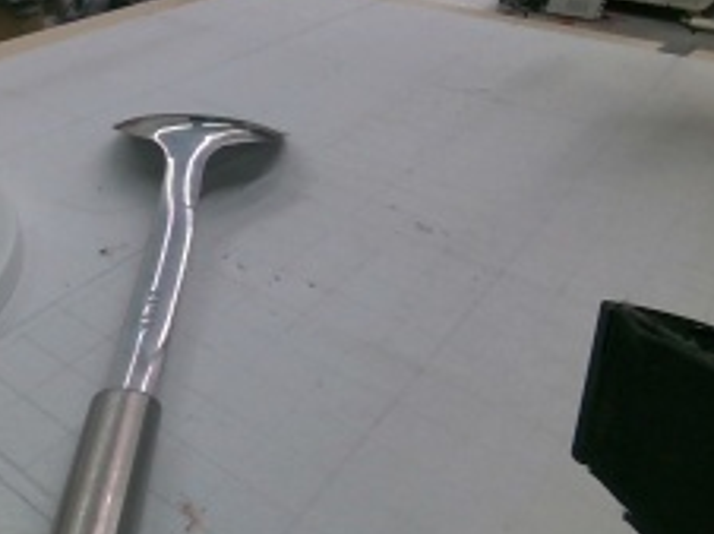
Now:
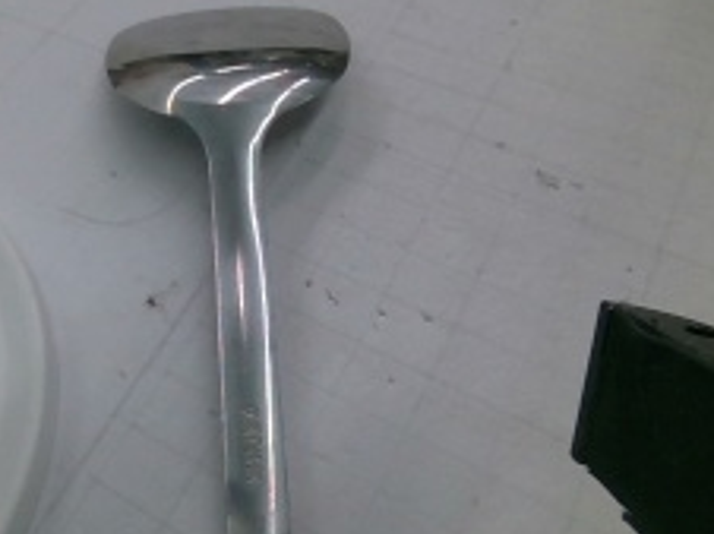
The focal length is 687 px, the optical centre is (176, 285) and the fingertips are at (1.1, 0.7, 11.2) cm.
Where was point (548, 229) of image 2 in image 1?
[417, 251]
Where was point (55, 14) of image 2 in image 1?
[87, 110]
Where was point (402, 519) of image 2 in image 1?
[258, 386]
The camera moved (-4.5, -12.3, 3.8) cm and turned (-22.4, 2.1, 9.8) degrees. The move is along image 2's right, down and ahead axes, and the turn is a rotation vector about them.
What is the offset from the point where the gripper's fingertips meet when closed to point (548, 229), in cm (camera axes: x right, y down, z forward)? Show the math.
In image 1: (417, 251)
Lens distortion: small
Corrected for the turn = (417, 251) rotated by (22.4, -2.1, -9.8) degrees = (380, -80)
Disparity in y = -80 − 229 = -309 px
Pixels from centre = -80 − 285 = -365 px
Depth = (focal length × move down − pixels from centre × move ahead) ÷ disparity = (687 × (-12.3) − (-365) × 3.8) ÷ (-309) = (-8450.1 − (-1387)) ÷ (-309) = -7063.1 ÷ (-309) = 22.9 cm
Right of the camera = (x − centre x) × depth ÷ focal length = (548 − 176) × 22.9 ÷ 687 = 12.4 cm
Down from the camera = (y − centre y) × depth ÷ focal length = (229 − 285) × 22.9 ÷ 687 = -1.9 cm
From the fingertips = (right, down, depth) − fingertips = (12.4, -1.9, 22.9) − (1.1, 0.7, 11.2) = (11.3, -2.6, 11.7) cm
Between the fingers? no
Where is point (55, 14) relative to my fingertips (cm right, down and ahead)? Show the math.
In image 1: (87, 110)
Lens distortion: small
Corrected for the turn = (87, 110) rotated by (22.4, -2.1, -9.8) degrees = (-21, -202)
Disparity in y = -202 − 14 = -216 px
Pixels from centre = -202 − 285 = -487 px
Depth = (focal length × move down − pixels from centre × move ahead) ÷ disparity = (687 × (-12.3) − (-487) × 3.8) ÷ (-216) = (-8450.1 − (-1850.6)) ÷ (-216) = -6599.5 ÷ (-216) = 30.6 cm
Right of the camera ≈ -5.5 cm
Down from the camera ≈ -12.2 cm
From the fingertips = (right, down, depth) − fingertips = (-5.5, -12.2, 30.6) − (1.1, 0.7, 11.2) = (-6.6, -12.9, 19.4) cm
Between the fingers? no
